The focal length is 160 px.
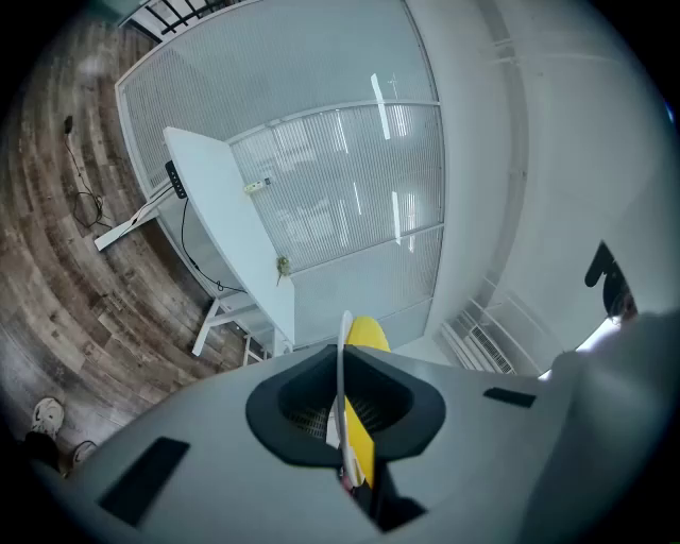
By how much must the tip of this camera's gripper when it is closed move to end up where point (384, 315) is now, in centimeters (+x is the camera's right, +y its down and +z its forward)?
(55.2, 50.9, 183.8)

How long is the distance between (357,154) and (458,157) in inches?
36.92

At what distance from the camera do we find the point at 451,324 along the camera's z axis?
262.7 cm

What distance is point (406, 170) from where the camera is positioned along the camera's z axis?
3.502ft

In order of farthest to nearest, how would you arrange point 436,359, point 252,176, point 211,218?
point 436,359 > point 252,176 > point 211,218

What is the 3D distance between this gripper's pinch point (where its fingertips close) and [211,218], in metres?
0.658

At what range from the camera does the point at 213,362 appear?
1.019 meters

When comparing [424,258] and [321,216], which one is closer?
[321,216]

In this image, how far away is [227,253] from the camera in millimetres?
549

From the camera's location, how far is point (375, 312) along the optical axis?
188.8cm

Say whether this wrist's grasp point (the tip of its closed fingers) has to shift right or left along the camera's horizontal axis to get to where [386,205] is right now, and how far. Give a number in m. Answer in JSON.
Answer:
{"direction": "right", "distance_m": 0.361}

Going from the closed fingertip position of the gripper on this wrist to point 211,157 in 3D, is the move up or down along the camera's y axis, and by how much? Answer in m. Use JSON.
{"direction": "up", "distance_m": 0.569}

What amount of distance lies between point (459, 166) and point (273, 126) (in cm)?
150.6

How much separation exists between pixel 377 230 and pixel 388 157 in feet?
1.868

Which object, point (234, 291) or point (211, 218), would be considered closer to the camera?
point (211, 218)

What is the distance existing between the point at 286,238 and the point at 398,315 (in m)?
1.699

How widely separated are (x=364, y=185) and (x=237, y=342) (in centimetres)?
188.6

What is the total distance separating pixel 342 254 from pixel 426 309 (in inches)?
64.48

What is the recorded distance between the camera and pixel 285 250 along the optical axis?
1225 mm

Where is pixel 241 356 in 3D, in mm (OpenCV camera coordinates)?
(-1019, 893, 1396)

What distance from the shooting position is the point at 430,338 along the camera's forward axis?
8.839 feet

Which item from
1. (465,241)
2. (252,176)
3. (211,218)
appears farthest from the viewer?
(465,241)

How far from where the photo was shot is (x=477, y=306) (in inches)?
85.16

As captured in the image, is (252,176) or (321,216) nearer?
(252,176)

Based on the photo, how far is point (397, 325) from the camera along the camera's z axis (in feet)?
7.177

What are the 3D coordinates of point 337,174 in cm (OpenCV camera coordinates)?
(-1.7, -65.9, 100.1)

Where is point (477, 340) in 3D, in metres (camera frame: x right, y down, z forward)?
(2.020, 1.027, 1.811)
